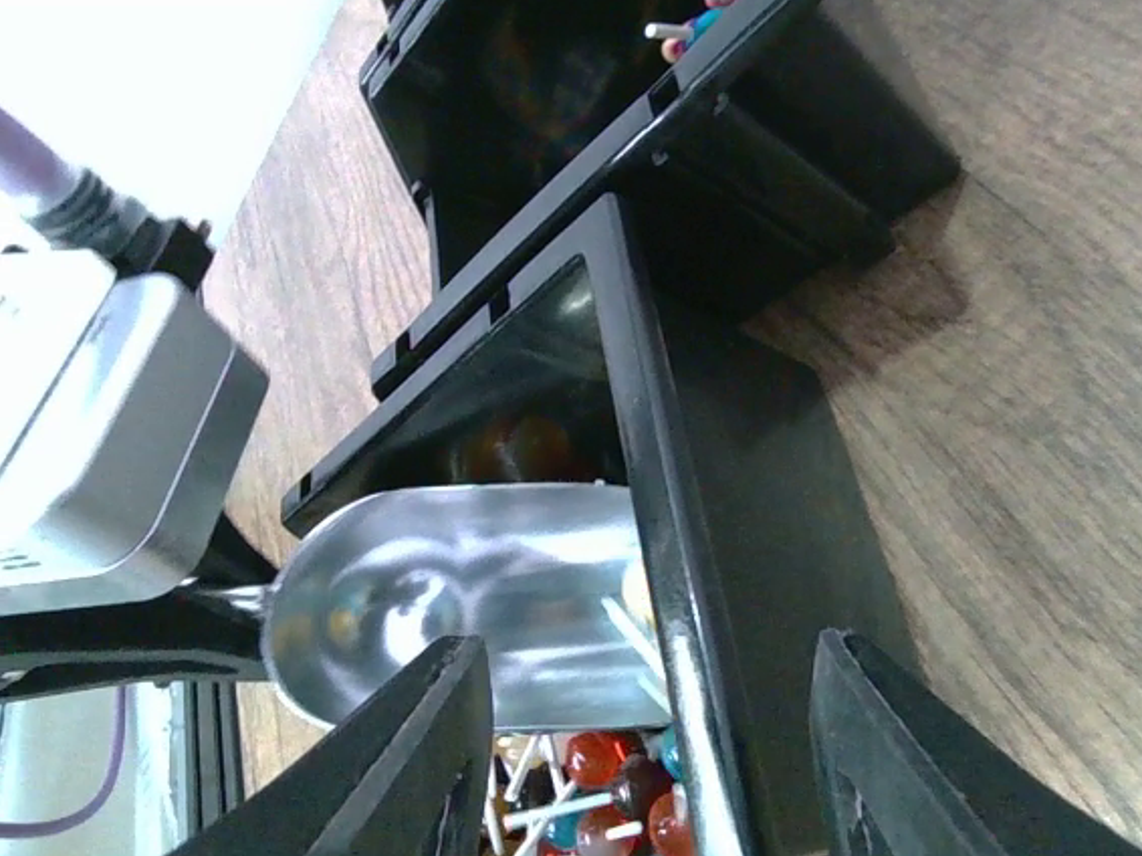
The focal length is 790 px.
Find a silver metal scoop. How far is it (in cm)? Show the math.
Position in the image: (509, 564)
Edges: (241, 607), (602, 607)
Size in pixels = 602 - 241 = 361 px
True size ≈ 8.4 cm
Distance = focal length * true size / size in pixels = 790 * 8.4 / 361 = 18.4 cm
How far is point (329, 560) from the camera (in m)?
0.19
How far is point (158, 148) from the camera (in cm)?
65.3
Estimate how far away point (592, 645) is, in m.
0.18
